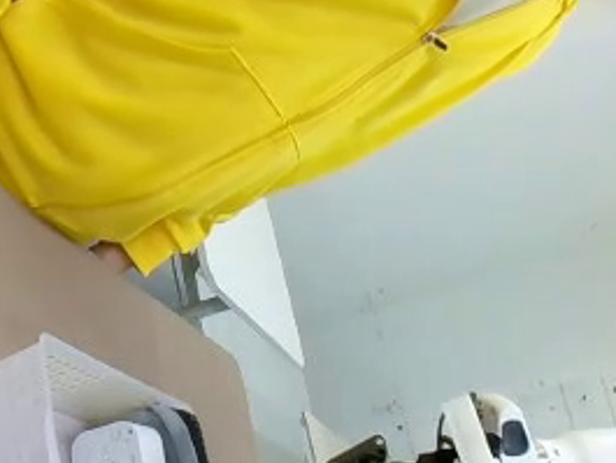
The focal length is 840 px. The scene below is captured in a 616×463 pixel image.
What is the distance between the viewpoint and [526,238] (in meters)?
3.902

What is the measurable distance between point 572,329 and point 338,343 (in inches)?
44.79

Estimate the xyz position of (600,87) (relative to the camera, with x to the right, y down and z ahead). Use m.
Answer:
(1.127, -0.585, 3.113)

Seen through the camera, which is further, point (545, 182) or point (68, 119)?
point (545, 182)

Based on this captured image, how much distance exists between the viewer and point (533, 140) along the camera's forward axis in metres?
3.342

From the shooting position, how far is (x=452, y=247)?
388.7 cm

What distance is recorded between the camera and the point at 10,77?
28.80 inches

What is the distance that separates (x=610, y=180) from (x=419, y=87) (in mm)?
3037

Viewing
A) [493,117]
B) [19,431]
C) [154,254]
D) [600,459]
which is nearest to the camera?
[19,431]

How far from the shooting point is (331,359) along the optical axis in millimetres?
4043

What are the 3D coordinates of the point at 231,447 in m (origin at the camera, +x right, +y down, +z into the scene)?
(-0.105, 0.295, 1.118)

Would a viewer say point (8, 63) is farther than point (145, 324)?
No

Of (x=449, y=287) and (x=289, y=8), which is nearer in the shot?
(x=289, y=8)

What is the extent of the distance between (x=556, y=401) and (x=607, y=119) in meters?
1.283

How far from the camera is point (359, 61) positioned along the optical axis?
0.769 metres

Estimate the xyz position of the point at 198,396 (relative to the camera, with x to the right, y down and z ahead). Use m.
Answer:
(-0.142, 0.213, 1.068)

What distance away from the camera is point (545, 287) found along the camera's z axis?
3.896 m

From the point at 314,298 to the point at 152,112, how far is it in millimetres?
3371

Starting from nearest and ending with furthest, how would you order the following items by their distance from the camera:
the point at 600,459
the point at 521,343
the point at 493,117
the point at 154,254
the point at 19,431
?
the point at 19,431
the point at 600,459
the point at 154,254
the point at 493,117
the point at 521,343

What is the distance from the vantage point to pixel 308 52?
2.452 ft

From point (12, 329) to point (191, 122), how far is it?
9.63 inches

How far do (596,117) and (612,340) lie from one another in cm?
108.4

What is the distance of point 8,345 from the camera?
66.6 centimetres
